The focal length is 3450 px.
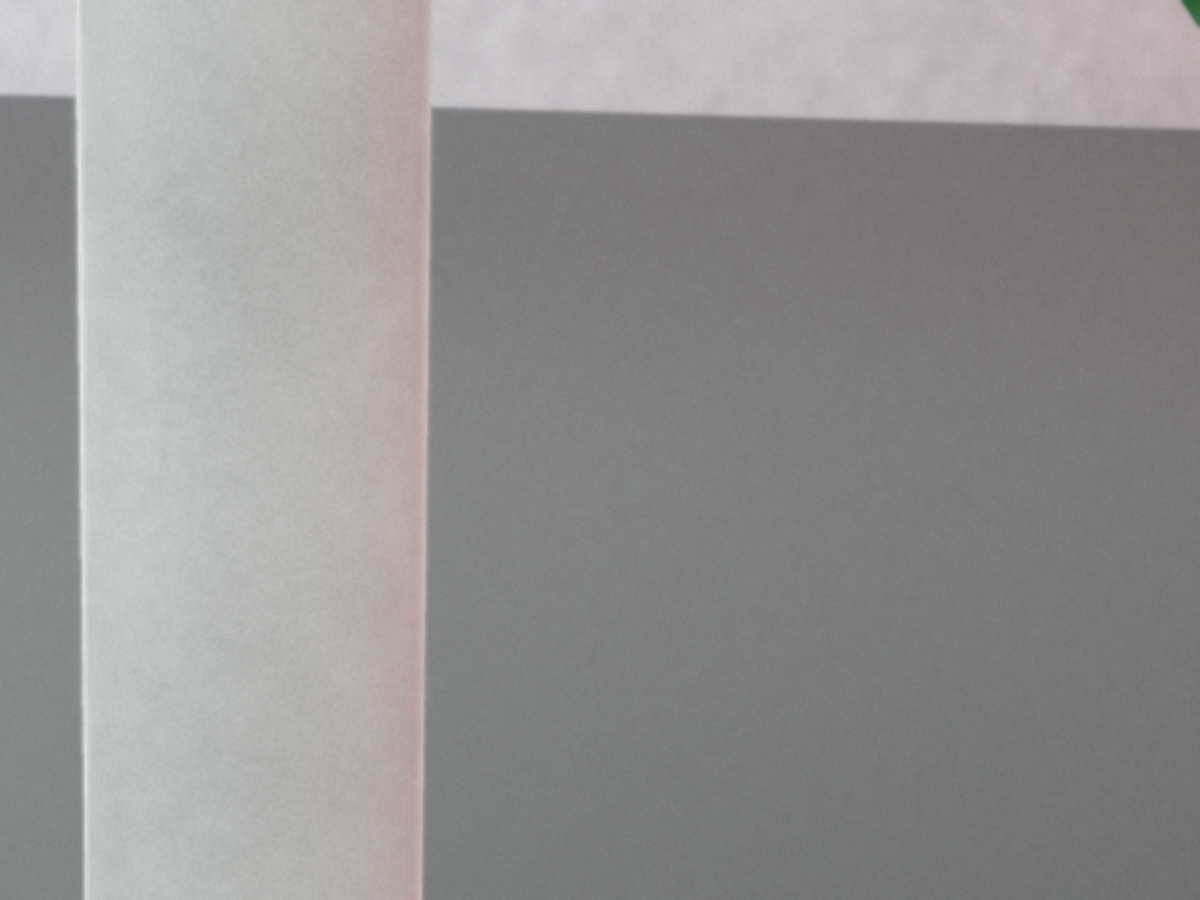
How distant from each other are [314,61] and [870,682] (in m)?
1.11

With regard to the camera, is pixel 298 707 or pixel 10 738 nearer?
pixel 298 707

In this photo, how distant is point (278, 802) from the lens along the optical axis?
1.499 ft

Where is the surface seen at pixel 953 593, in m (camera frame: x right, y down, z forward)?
(0.177, 0.072, 1.725)

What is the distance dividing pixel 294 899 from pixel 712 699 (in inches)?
40.40

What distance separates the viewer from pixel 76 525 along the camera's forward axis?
175.8cm

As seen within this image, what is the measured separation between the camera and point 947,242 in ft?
10.82

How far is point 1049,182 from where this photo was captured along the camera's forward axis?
3987mm

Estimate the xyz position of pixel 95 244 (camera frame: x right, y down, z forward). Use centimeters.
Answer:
(-6.6, -2.7, 45.2)

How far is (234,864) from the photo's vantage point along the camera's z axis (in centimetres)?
45.8

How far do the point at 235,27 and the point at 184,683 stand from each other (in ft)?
0.28

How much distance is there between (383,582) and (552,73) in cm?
415.2

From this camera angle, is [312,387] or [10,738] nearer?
[312,387]

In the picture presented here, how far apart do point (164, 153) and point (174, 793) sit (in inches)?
3.36

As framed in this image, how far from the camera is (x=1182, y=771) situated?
1.41m

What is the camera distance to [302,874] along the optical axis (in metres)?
0.46

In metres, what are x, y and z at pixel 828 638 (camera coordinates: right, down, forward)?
(0.107, 0.088, 1.610)

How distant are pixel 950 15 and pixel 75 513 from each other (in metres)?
3.16

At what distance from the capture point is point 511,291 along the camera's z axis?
2.75 m

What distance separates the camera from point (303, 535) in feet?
1.48
